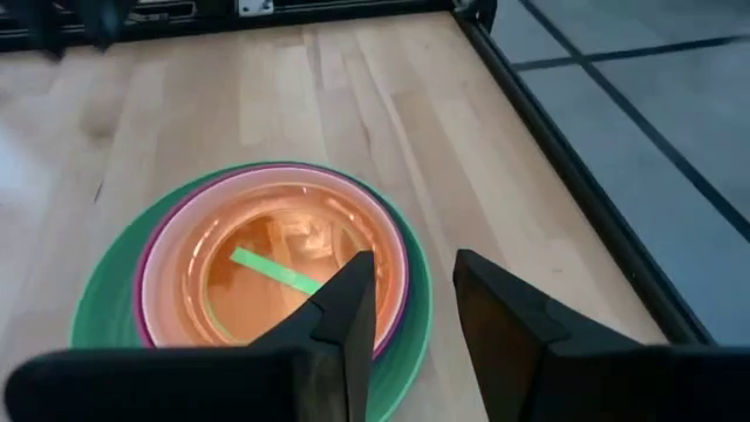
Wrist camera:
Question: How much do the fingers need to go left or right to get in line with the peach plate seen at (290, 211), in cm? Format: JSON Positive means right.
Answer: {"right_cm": -8.2}

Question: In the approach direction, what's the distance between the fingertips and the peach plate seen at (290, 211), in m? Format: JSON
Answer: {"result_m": 0.200}

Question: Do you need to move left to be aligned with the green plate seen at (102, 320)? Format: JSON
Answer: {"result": true}

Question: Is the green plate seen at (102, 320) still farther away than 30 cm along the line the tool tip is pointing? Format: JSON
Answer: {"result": false}

